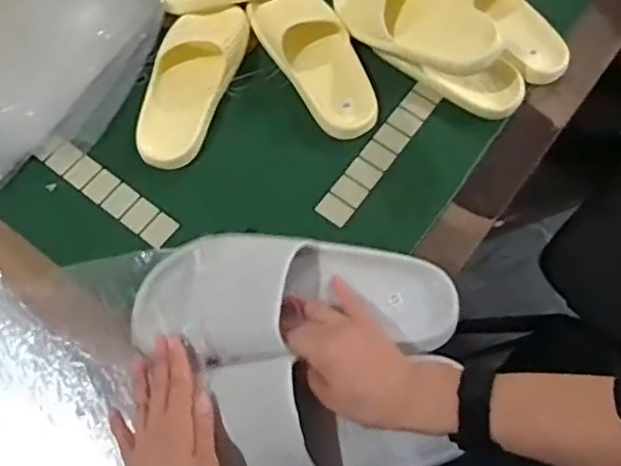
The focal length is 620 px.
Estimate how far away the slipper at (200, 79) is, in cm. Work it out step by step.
Opposite edges: (236, 6), (158, 169)
Physical size parallel to the image plane ≈ 22.1 cm
Size in pixels = √((236 − 158)² + (169 − 6)²) = 181 px
Distance = focal length × physical size ÷ size in pixels = 620 × 22.1 ÷ 181 = 75.7 cm
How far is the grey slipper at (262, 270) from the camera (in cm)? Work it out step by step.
Opposite edges: (134, 299), (459, 299)
Physical size parallel to the image plane ≈ 28.1 cm
Size in pixels = 459 − 134 = 325 px
Distance = focal length × physical size ÷ size in pixels = 620 × 28.1 ÷ 325 = 53.6 cm
